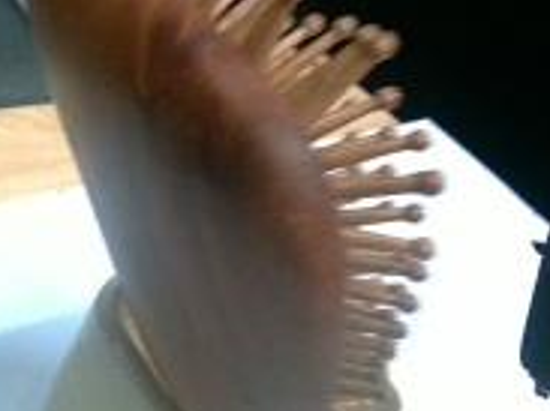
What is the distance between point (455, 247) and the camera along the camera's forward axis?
1.656 feet

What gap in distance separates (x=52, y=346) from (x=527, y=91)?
1.04 metres

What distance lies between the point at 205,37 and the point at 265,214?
0.071 feet

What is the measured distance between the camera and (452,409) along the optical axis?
0.38 m

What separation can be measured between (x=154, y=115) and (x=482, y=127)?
4.000 ft

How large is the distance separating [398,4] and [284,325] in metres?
1.32

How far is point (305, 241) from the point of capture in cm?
7.2

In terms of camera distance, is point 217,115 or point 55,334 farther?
point 55,334

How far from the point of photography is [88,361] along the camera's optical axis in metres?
0.18

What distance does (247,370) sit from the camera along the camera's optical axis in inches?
3.94

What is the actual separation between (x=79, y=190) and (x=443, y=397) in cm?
23.5

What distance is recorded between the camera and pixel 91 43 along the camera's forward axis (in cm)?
8.3

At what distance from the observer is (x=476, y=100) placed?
122.9 cm

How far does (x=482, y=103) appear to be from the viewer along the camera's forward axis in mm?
1225

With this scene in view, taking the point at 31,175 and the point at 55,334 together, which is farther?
the point at 31,175

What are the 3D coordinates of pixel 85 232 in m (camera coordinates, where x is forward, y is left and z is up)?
(0.342, 0.103, -0.015)

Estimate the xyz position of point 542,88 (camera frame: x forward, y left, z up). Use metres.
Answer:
(1.145, -0.414, 0.186)

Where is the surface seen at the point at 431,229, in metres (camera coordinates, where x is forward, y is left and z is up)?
(0.508, -0.110, -0.018)

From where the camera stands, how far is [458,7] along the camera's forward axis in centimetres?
123.0

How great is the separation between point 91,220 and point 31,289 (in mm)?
63

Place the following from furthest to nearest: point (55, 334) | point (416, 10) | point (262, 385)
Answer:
1. point (416, 10)
2. point (55, 334)
3. point (262, 385)

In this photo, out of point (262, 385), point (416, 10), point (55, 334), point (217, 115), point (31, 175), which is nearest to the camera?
point (217, 115)

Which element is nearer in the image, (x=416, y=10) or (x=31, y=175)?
(x=31, y=175)
